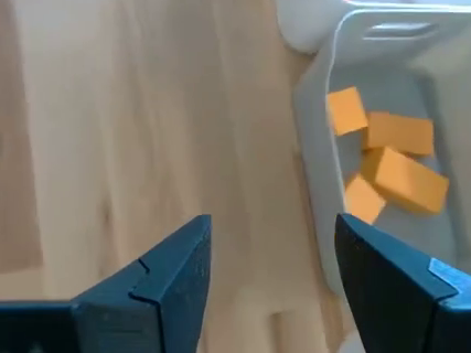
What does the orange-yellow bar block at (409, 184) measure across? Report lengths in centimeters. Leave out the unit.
3.5

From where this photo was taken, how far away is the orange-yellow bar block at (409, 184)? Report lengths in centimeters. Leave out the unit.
26.2

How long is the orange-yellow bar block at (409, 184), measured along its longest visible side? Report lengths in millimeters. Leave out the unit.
66

